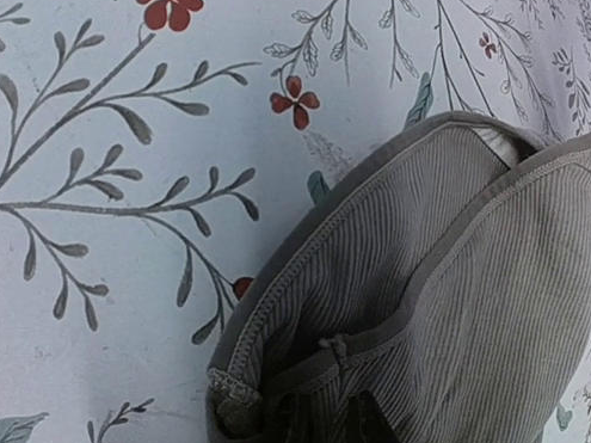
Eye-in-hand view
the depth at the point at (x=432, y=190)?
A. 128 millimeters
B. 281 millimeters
A
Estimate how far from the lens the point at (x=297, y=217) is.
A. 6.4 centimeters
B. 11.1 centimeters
B
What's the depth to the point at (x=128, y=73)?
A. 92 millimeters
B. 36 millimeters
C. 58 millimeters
A
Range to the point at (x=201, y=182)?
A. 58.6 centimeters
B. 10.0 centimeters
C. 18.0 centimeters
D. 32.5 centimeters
B
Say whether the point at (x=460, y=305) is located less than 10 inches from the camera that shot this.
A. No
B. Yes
B
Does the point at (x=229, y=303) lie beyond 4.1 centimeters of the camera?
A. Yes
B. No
A
